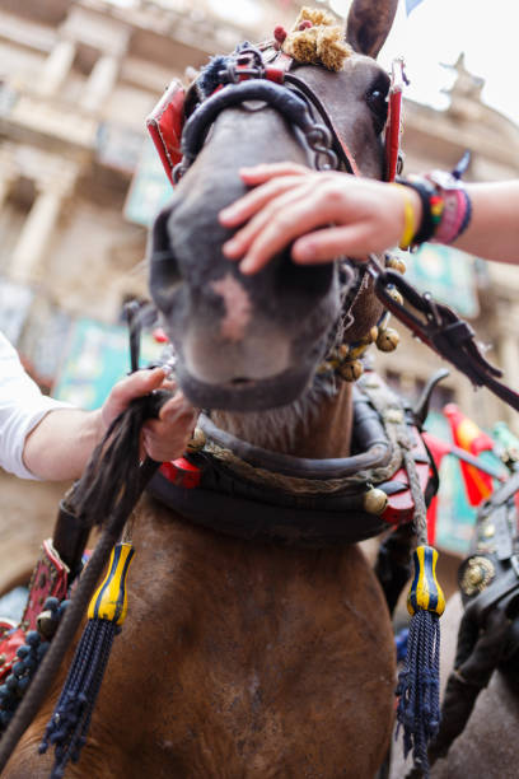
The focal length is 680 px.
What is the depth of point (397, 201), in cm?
56.4
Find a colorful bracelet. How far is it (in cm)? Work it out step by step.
Pixel: (440, 208)
Edges: (439, 171), (442, 242)
Size in the image = √((442 − 439)² + (242 − 171)²) = 71 px
Physical size ≈ 6.3 cm
Depth = focal length × physical size / size in the image = 680 × 6.3 / 71 = 60.3 cm
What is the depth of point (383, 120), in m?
0.866
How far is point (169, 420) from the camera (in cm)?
68.5
